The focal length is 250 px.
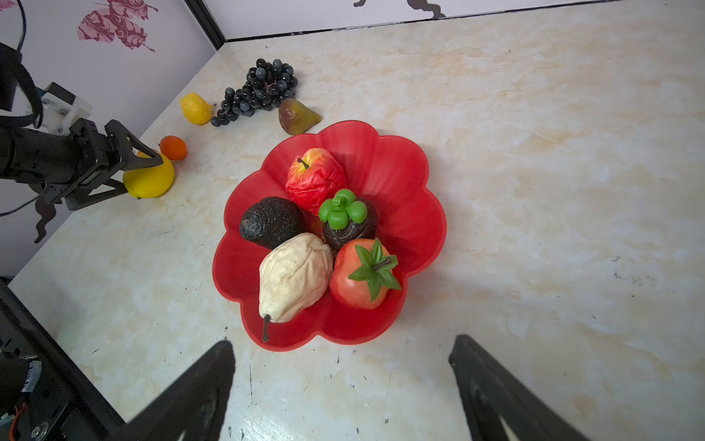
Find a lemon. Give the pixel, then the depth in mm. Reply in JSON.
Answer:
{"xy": [195, 108], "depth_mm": 491}

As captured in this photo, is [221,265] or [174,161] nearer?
[221,265]

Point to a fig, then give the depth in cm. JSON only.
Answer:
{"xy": [296, 116], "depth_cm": 38.8}

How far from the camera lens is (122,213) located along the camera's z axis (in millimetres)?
457

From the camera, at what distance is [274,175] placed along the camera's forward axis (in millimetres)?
337

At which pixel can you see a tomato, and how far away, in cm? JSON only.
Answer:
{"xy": [362, 275], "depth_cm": 19.8}

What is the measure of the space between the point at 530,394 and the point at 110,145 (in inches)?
18.97

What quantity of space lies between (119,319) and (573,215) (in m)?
0.561

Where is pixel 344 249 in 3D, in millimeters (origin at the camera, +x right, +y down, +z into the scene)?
(1, 32, 230)

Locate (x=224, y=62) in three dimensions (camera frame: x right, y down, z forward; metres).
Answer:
(-0.315, -0.368, 0.651)

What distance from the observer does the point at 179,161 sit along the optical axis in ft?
1.597

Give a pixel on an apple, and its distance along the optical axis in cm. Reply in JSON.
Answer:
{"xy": [315, 175], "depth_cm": 26.9}

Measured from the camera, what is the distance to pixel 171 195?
0.441 m

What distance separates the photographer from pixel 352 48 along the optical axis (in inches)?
19.99

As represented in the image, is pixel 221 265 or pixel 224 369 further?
pixel 221 265

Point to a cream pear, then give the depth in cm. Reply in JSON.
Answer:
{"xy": [294, 275], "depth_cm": 22.1}

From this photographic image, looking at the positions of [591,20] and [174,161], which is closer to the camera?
[591,20]

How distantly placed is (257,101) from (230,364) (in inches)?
17.99

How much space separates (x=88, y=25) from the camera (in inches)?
20.36

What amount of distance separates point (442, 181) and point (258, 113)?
14.73 inches

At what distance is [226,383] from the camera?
9.0 cm

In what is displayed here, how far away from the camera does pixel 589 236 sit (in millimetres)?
230

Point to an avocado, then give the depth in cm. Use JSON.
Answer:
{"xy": [273, 222], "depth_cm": 25.8}
